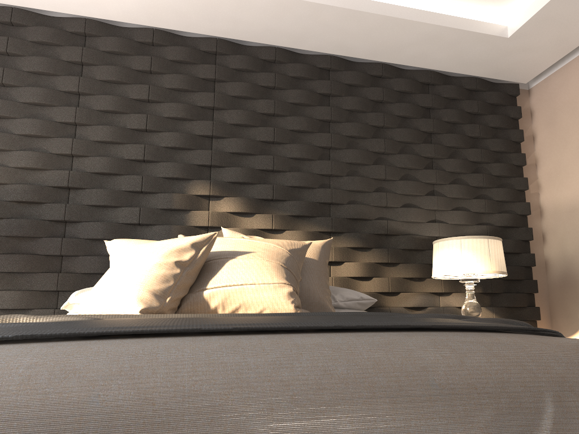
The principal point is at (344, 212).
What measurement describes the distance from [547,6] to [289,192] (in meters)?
1.99

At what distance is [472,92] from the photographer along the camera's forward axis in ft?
13.0

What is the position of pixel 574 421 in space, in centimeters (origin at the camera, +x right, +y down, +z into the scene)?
(51, 46, 110)

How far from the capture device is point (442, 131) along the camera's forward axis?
3764 millimetres

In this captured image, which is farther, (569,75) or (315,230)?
(569,75)

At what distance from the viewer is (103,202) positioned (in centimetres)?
293

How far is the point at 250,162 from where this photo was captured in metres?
3.28

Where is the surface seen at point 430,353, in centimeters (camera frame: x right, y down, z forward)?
(20, 33, 114)

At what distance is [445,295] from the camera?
3.52m

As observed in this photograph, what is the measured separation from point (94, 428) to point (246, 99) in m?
2.79

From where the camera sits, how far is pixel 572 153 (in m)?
3.66

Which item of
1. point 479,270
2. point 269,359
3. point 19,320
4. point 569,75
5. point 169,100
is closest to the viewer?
point 269,359

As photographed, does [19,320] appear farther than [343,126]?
No

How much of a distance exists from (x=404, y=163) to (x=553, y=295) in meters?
1.54

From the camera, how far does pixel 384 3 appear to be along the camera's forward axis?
3160 millimetres

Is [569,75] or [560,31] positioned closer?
[560,31]

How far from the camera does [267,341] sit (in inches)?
43.8

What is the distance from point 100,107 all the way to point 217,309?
5.77ft

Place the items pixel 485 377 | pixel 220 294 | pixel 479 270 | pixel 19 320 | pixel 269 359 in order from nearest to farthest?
pixel 269 359, pixel 485 377, pixel 19 320, pixel 220 294, pixel 479 270

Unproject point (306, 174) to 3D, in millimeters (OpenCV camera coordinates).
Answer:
(-256, -254, 3348)

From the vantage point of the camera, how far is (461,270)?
9.65 feet

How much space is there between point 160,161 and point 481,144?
236 cm

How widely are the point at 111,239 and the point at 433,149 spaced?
89.2 inches
